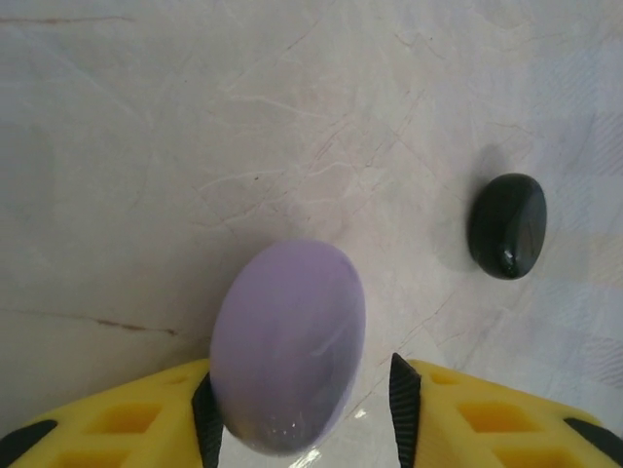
Which sits closer to the camera, the spot at pixel (262, 155) or the spot at pixel (55, 136), in this frame? Measured from the camera, the closer of the spot at pixel (262, 155) and the spot at pixel (55, 136) is the spot at pixel (55, 136).
Estimate, in the real 3D scene, the distance from the spot at pixel (99, 162) to the spot at pixel (262, 155). Report lengths in inches. Measured in 3D, the distance from the spot at pixel (99, 162) to the spot at pixel (262, 155) is 1.5 inches.
Of the two, the spot at pixel (531, 30) and the spot at pixel (575, 157), which is closest to the camera? Between the spot at pixel (575, 157) and the spot at pixel (531, 30), the nearer to the camera turns out to be the spot at pixel (531, 30).
Estimate the camera's range to the spot at pixel (111, 76). Report lengths in inches. From where the picture was taken, the spot at pixel (111, 76) is about 2.9 inches away.
Is the spot at pixel (99, 162) farther from the camera than the spot at pixel (599, 241), or is it the other way around? When the spot at pixel (99, 162) and the spot at pixel (599, 241) are compared by camera distance, the farther is the spot at pixel (599, 241).
Give me the direct distance from the spot at pixel (531, 30) to the spot at pixel (599, 241). Report lengths in inches. A string stretched from the spot at pixel (531, 30) to the spot at pixel (599, 241) would measure 9.1 inches.
